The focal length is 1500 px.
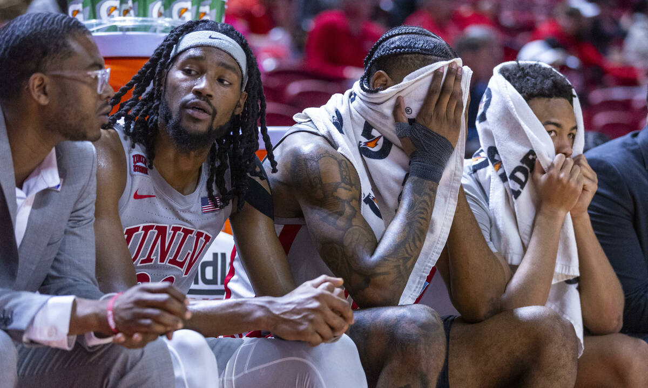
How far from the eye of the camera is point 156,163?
5098 mm

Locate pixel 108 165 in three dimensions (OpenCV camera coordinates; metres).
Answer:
(-0.68, -0.09, 4.72)

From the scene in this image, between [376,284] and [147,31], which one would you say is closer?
[376,284]

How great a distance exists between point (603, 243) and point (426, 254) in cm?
138

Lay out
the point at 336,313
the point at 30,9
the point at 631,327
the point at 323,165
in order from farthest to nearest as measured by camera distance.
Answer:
the point at 30,9, the point at 631,327, the point at 323,165, the point at 336,313

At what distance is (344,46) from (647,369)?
9.05 meters

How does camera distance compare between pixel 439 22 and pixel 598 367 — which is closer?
pixel 598 367

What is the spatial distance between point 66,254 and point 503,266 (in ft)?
6.80

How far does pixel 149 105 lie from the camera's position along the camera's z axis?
5289mm

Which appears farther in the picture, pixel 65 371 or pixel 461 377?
pixel 461 377

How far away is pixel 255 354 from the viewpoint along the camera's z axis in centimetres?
443

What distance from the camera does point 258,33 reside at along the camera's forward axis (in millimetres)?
16203

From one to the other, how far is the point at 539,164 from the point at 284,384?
6.46 ft

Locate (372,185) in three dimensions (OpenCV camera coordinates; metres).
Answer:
(0.18, -0.03, 5.45)

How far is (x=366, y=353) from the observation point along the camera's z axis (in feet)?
14.9

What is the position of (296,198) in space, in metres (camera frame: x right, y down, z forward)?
(-0.10, 0.02, 5.22)

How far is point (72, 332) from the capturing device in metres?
3.47

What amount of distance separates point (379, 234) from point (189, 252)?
66cm

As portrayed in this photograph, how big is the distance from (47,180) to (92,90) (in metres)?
0.26

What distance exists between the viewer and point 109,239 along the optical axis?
14.5 feet

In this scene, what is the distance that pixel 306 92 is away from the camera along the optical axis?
12000 millimetres

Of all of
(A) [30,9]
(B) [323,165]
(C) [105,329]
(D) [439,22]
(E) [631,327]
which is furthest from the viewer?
(D) [439,22]

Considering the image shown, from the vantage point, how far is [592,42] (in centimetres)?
1797
